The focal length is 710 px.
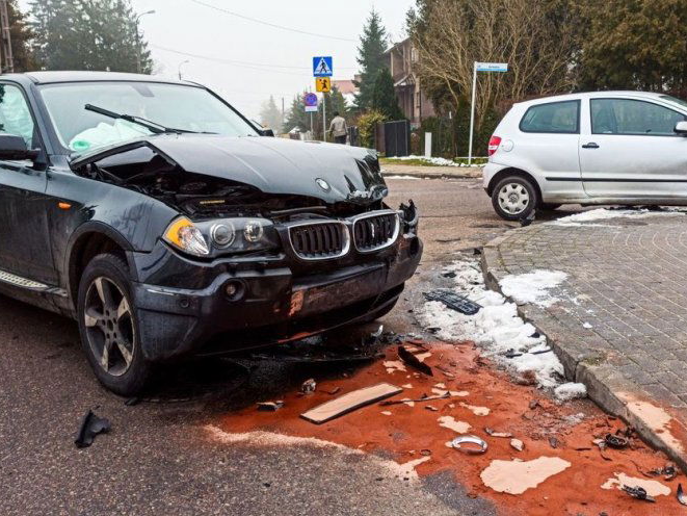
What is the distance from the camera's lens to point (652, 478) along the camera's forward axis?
2.85 m

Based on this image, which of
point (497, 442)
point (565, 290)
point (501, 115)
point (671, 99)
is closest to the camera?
point (497, 442)

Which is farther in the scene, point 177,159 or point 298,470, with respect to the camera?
point 177,159

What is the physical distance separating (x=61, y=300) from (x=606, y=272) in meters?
4.35

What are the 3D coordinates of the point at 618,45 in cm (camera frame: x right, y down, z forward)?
(987, -763, 2567)

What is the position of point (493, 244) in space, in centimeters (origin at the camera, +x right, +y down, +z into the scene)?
(159, -14, 756)

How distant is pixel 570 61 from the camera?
30.1 meters

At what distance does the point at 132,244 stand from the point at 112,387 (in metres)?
0.84

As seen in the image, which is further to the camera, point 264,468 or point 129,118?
point 129,118

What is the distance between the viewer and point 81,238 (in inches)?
152

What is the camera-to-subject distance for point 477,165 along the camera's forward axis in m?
22.1

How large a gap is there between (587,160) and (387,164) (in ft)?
48.1

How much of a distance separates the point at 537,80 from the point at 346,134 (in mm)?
11016

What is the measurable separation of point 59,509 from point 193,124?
9.85 feet

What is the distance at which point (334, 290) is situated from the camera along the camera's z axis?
3.71 metres

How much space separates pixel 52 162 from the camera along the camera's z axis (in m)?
4.22

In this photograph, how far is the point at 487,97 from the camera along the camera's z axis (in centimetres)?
2663

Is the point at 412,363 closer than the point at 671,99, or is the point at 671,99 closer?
the point at 412,363

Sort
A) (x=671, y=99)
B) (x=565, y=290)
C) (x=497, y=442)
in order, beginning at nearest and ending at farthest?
(x=497, y=442)
(x=565, y=290)
(x=671, y=99)

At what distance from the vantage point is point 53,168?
4.19 m

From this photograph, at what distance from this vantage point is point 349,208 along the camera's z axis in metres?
4.03

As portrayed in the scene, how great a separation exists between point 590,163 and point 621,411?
700cm

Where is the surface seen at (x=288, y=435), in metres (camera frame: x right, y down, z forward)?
(-0.26, 0.83, 3.32)
